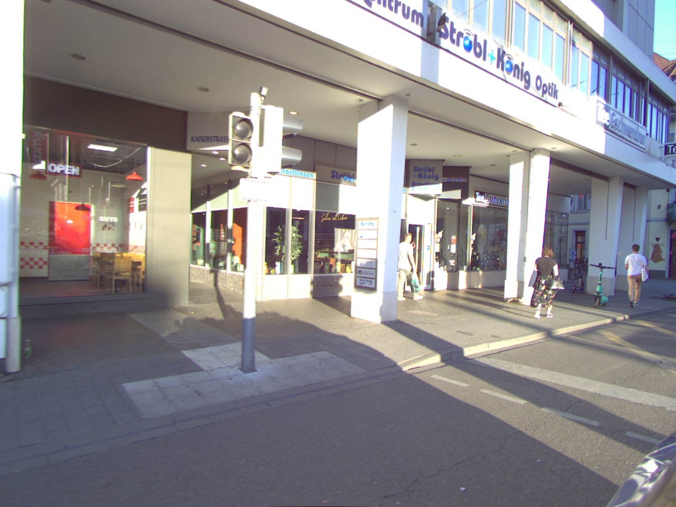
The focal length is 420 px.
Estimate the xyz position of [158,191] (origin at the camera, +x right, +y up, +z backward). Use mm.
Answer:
(-3743, 1238, -8570)

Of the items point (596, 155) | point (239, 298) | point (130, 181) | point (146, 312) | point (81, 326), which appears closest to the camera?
point (81, 326)

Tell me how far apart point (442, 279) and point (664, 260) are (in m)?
22.2

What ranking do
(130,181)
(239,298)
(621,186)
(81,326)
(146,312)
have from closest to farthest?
(81,326), (146,312), (239,298), (130,181), (621,186)

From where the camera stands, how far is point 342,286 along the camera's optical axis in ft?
39.0

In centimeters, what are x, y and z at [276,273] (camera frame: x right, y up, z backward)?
(-154, -50, -1052)

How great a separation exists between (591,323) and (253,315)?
7337 mm

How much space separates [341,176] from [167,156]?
4.77 meters

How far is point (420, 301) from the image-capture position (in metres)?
11.2

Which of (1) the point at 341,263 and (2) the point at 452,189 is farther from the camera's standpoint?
(2) the point at 452,189

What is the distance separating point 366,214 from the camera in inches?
324

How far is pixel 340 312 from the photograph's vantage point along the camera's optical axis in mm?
8720

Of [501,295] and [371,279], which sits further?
[501,295]

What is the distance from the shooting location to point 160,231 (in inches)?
340

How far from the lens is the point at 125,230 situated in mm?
12302

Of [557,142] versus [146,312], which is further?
[557,142]

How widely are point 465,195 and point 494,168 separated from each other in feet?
5.73

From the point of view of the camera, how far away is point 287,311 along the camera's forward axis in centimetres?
868

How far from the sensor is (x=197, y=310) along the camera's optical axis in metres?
8.16

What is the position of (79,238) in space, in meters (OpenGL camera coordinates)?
(-7.41, 0.42, -11.73)

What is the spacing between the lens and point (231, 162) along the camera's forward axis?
15.4ft

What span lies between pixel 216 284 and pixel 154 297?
3475 mm

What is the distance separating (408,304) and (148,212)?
6196 millimetres
